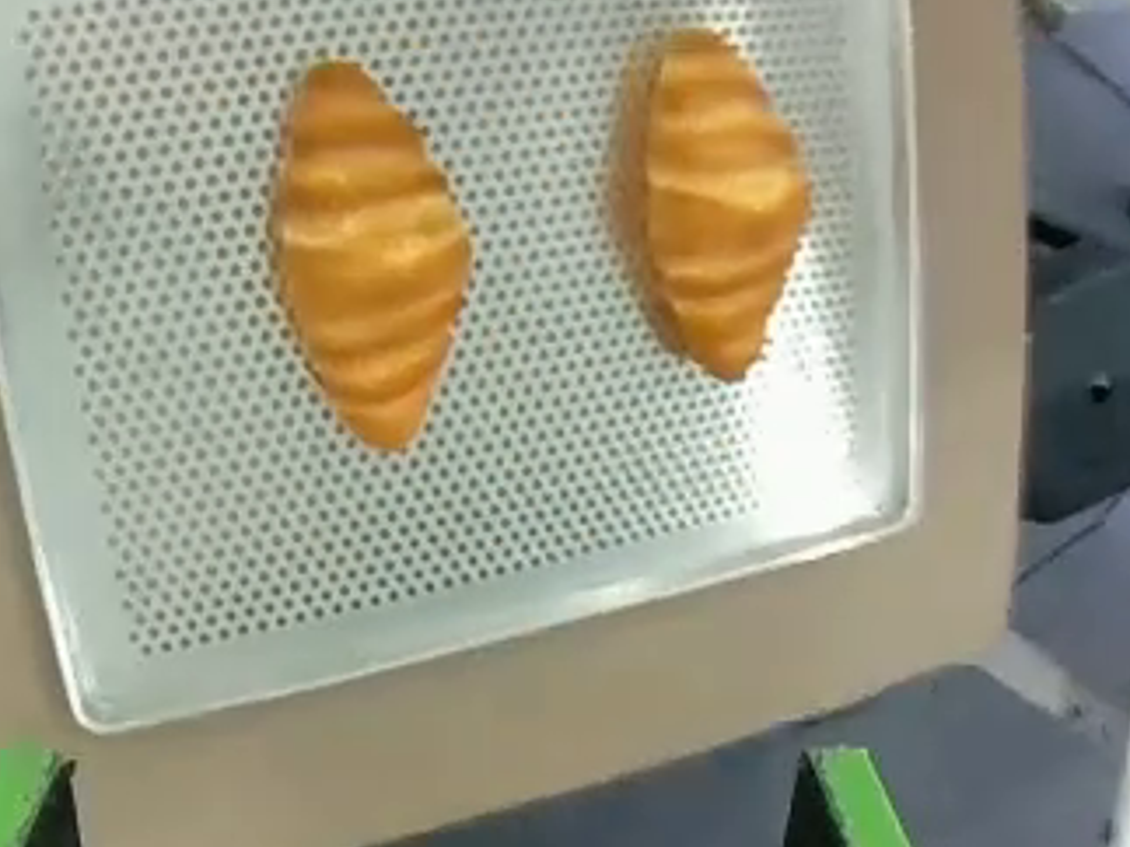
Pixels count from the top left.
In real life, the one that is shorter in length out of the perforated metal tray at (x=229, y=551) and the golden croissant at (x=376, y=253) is the golden croissant.
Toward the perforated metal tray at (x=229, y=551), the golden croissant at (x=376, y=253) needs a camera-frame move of 6.2 cm to the left, 11.2 cm down and 6.0 cm forward.
